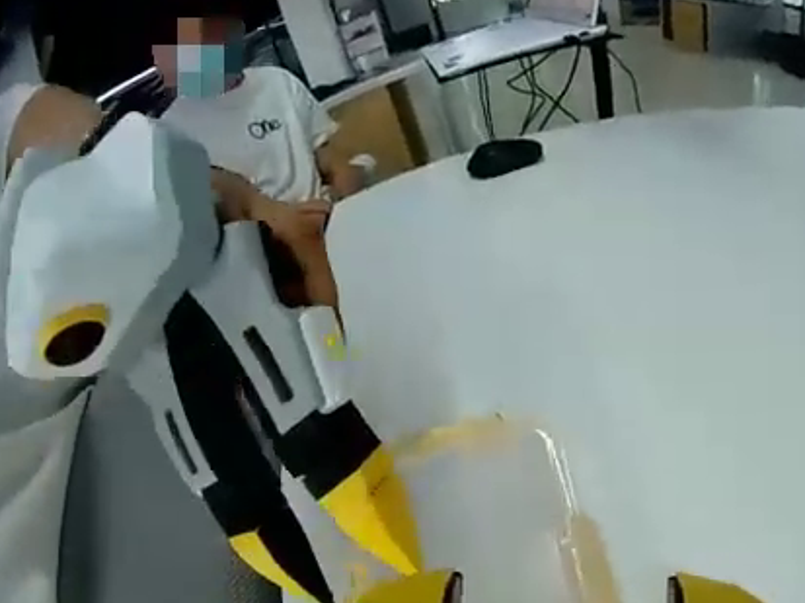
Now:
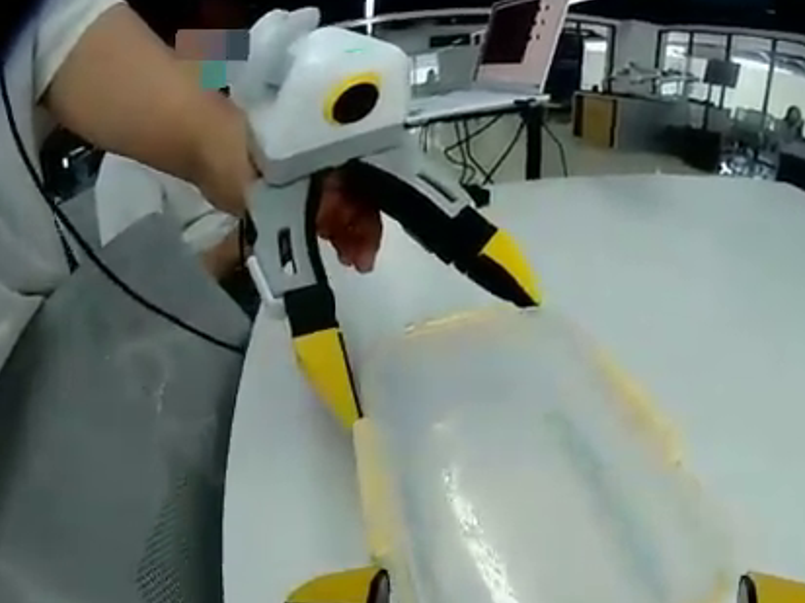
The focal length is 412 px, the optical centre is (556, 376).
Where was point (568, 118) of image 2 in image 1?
[656, 20]
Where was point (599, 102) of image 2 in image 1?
[688, 5]
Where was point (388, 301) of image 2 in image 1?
[422, 302]
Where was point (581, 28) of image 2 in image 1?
out of view
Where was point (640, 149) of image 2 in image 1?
[735, 54]
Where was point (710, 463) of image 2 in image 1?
[709, 535]
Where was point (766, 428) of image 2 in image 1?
[788, 494]
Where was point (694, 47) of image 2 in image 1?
out of view
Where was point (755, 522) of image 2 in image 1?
out of view
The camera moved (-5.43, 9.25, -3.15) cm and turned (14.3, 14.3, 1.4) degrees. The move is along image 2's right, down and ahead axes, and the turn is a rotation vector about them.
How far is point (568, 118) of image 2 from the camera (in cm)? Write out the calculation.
Same point in image 1: (656, 20)
Lens distortion: too large to triangulate
Depth by eye ≈ 480.8 cm
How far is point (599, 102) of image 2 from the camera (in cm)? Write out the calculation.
Same point in image 1: (688, 5)
Lens distortion: too large to triangulate
Depth by eye ≈ 409.8 cm
